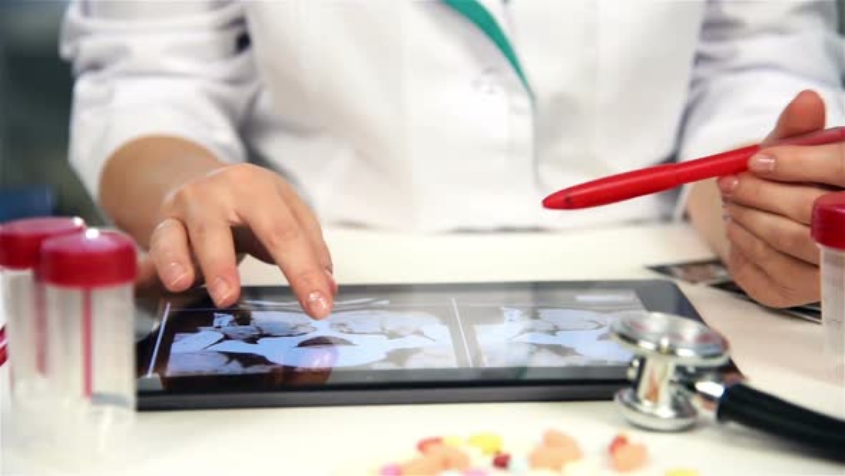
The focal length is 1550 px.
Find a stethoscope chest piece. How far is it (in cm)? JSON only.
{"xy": [665, 367], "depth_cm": 49.8}
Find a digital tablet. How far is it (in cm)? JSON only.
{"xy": [396, 346], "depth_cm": 55.4}
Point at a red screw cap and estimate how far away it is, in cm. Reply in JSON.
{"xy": [89, 260], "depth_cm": 44.9}
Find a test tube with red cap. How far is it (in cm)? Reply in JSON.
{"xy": [90, 331], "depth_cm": 46.7}
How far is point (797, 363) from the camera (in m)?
0.57
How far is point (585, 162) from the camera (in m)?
0.78
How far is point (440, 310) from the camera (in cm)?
59.3
